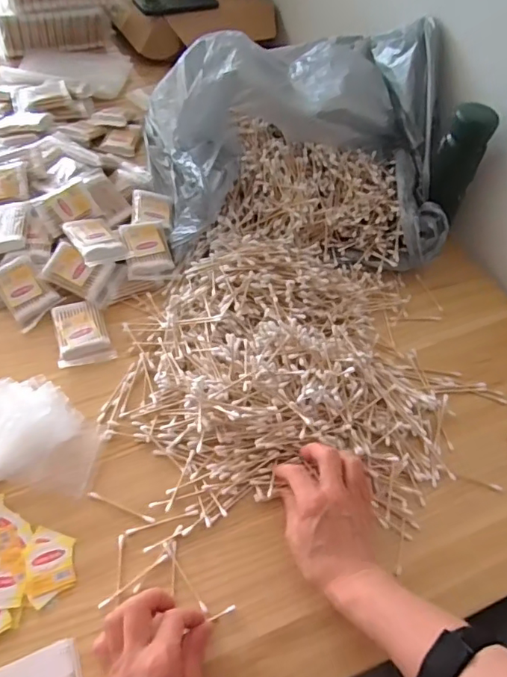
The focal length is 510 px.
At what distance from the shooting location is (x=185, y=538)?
1.552ft

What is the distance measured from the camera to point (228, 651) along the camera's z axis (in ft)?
1.418

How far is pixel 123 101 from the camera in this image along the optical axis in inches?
34.46

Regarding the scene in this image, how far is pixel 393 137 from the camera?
69.4 centimetres

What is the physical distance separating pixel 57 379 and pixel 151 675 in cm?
31.2

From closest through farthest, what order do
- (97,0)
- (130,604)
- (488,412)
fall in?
(130,604)
(488,412)
(97,0)

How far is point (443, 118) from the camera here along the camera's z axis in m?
0.706

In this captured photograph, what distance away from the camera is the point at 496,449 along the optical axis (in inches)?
21.32

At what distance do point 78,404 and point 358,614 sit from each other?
0.343 m

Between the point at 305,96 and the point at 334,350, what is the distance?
0.357m

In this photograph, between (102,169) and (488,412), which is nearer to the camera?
(488,412)

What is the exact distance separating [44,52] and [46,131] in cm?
29.8

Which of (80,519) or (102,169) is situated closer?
(80,519)

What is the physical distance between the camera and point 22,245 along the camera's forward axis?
0.622 m

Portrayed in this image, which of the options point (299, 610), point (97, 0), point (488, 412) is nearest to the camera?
point (299, 610)

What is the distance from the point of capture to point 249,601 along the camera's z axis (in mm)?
458

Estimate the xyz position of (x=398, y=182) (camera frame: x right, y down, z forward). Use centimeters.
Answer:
(18.6, -20.0, 65.9)

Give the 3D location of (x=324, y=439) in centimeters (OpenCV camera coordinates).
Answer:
(7.0, 10.0, 50.8)

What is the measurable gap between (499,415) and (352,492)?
0.730ft

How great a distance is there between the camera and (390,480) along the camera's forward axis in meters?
0.509

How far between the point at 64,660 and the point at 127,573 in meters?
0.078

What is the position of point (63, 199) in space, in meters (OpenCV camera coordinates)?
(-0.239, -0.174, 0.644)
